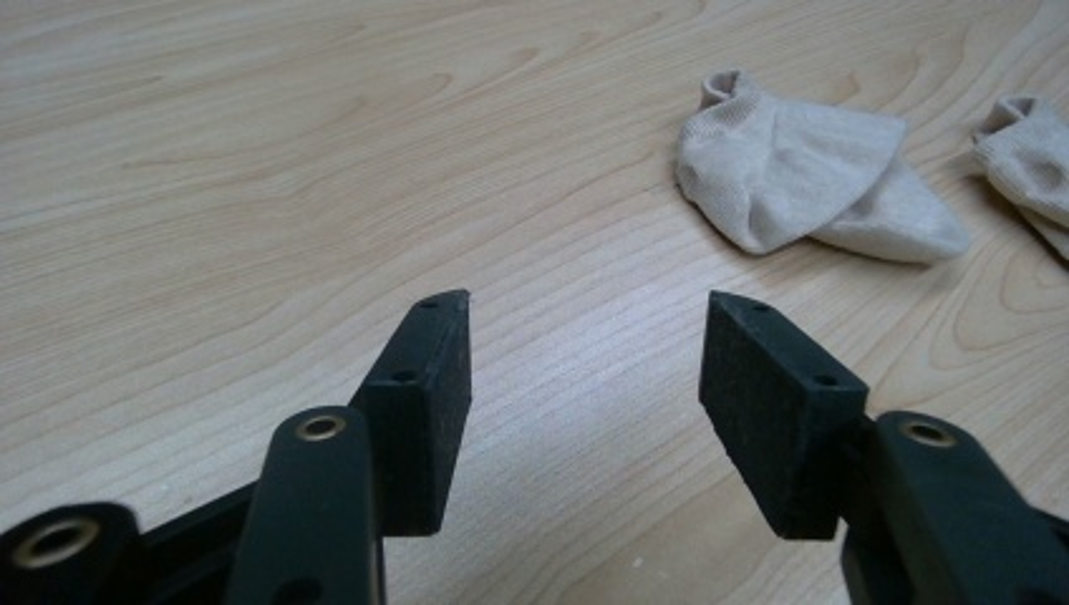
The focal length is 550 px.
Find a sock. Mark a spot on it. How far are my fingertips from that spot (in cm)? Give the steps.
Where the fingertips would meet: pixel (581, 339), depth ≈ 11.4 cm
Sock: pixel (792, 170), depth ≈ 20.3 cm
Forward = object depth − fingertip depth = 20.3 − 11.4 = 8.9 cm
Right of the fingertips ≈ 8.6 cm
Down from the fingertips ≈ -5.7 cm
Distance = √(forward² + right² + down²) = √(8.9² + 8.6² + (-5.7)²) = 13.6 cm
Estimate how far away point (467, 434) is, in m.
0.157
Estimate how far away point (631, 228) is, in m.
0.209
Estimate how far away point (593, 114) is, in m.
0.250
